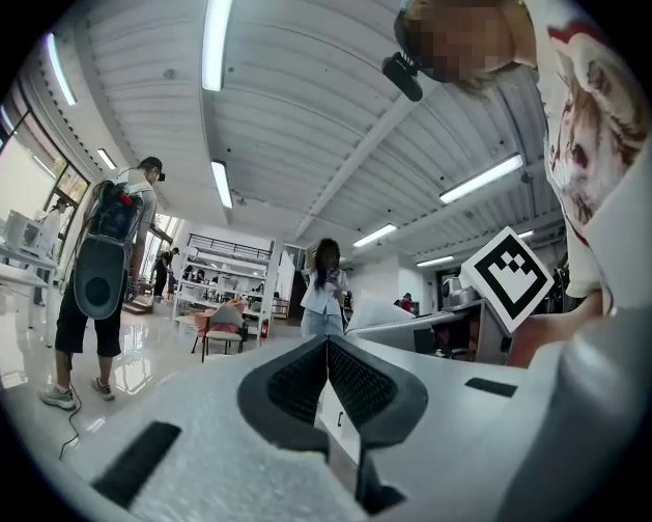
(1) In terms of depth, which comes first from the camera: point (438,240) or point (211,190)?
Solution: Between point (438,240) and point (211,190), the lens is nearest to point (211,190).
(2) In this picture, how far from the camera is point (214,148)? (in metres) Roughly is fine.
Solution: Along the camera's viewing axis, point (214,148) is 1.6 m out.
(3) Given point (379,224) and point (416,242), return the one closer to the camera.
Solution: From the camera's viewpoint, the closer of point (379,224) and point (416,242) is point (379,224).
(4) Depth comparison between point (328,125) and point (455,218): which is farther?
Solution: Between point (328,125) and point (455,218), the more distant from the lens is point (455,218).
